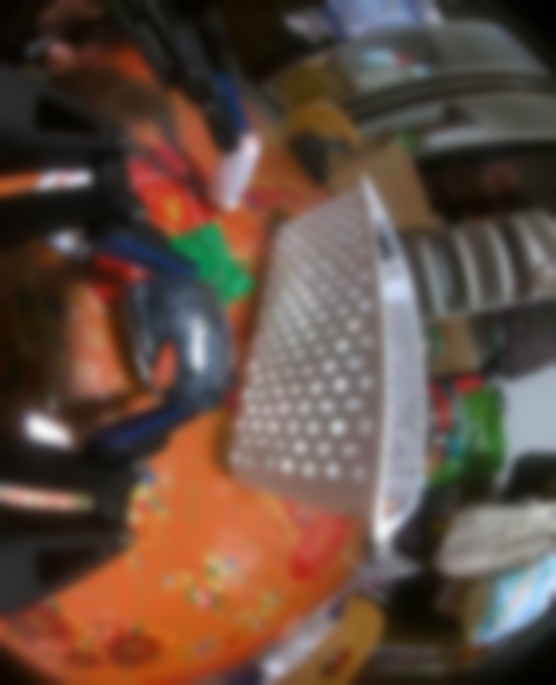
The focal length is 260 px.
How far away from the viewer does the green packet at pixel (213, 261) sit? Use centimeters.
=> 20.1
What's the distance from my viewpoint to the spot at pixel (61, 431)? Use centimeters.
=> 10.7
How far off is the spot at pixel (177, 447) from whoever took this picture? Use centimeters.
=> 16.4
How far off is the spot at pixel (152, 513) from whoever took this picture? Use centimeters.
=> 13.7
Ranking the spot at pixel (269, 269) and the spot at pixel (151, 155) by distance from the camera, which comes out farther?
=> spot at pixel (269, 269)
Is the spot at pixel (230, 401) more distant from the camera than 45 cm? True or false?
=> false
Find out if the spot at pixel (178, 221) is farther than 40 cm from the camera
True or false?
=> false
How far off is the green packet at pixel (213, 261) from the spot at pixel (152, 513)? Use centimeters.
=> 19.3
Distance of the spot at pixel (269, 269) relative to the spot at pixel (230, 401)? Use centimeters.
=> 13.2
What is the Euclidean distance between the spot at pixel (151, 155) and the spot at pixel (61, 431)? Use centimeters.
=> 22.0
